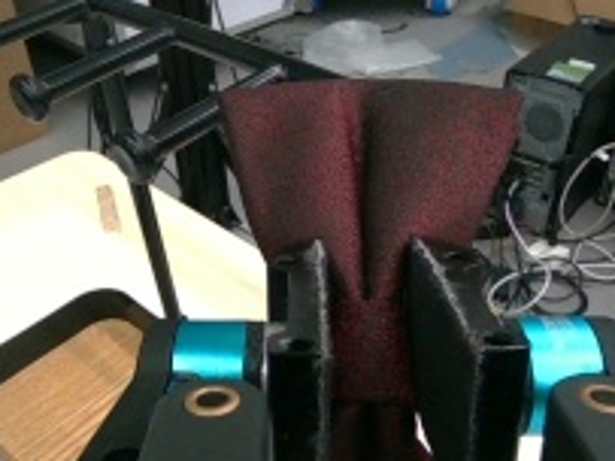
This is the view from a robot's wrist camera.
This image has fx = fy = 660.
What is the distance between the camera and pixel (x=446, y=40)?
=> About 256.5 cm.
Estimate depth: the dark red necktie at pixel (x=362, y=198).
=> About 11.6 cm.
Could you estimate how far pixel (x=168, y=432) is from the camera?
=> About 6.1 cm.
